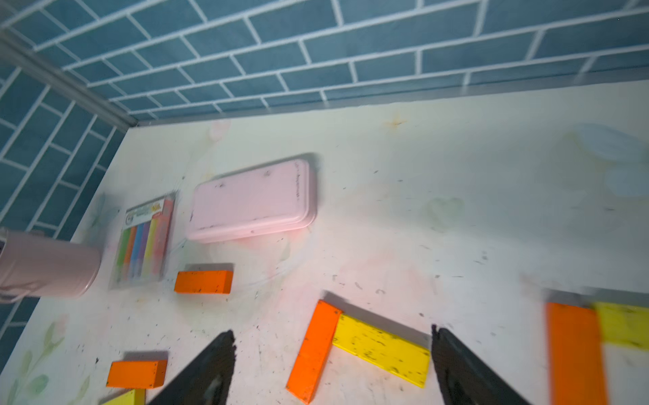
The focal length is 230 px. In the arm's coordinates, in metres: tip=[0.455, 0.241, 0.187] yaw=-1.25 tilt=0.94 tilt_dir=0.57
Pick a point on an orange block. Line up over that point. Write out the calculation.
Orange block: at (316, 345)
Where the gripper would land: (379, 331)
Offset right in the image ≈ -0.067 m
Offset up in the image ≈ -0.012 m
Image right, in the arm's axes = (cos(yaw), sin(yaw)) = (cos(-1.25), sin(-1.25)) = (0.315, -0.949)
Image up, in the arm's axes = (-sin(yaw), cos(yaw)) = (0.949, 0.315)
Move = offset right · image right + offset up · image up = -0.067 · (0.315, -0.949) + (-0.012) · (0.949, 0.315) = (-0.032, 0.060) m
Target = tip + move = (0.455, 0.241) + (-0.032, 0.060) = (0.423, 0.301) m
Length of the move = √((-0.032)² + 0.060²) = 0.068 m
Lined up to begin with (within 0.02 m)? 0.068 ≥ 0.02, so no
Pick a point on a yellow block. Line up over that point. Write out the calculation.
Yellow block: at (402, 357)
Where the gripper would land: (379, 331)
Offset right in the image ≈ 0.019 m
Offset up in the image ≈ -0.020 m
Image right, in the arm's axes = (cos(yaw), sin(yaw)) = (cos(-1.25), sin(-1.25)) = (0.315, -0.949)
Image up, in the arm's axes = (-sin(yaw), cos(yaw)) = (0.949, 0.315)
Move = offset right · image right + offset up · image up = 0.019 · (0.315, -0.949) + (-0.020) · (0.949, 0.315) = (-0.013, -0.024) m
Target = tip + move = (0.455, 0.241) + (-0.013, -0.024) = (0.442, 0.217) m
Length of the move = √((-0.013)² + (-0.024)²) = 0.027 m
Lined up to begin with (within 0.02 m)? 0.027 ≥ 0.02, so no
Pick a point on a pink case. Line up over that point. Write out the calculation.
Pink case: at (260, 201)
Where the gripper would land: (379, 331)
Offset right in the image ≈ -0.144 m
Offset up in the image ≈ 0.147 m
Image right, in the arm's axes = (cos(yaw), sin(yaw)) = (cos(-1.25), sin(-1.25)) = (0.315, -0.949)
Image up, in the arm's axes = (-sin(yaw), cos(yaw)) = (0.949, 0.315)
Move = offset right · image right + offset up · image up = -0.144 · (0.315, -0.949) + 0.147 · (0.949, 0.315) = (0.094, 0.183) m
Target = tip + move = (0.455, 0.241) + (0.094, 0.183) = (0.549, 0.424) m
Length of the move = √(0.094² + 0.183²) = 0.206 m
Lined up to begin with (within 0.02 m)? 0.206 ≥ 0.02, so no
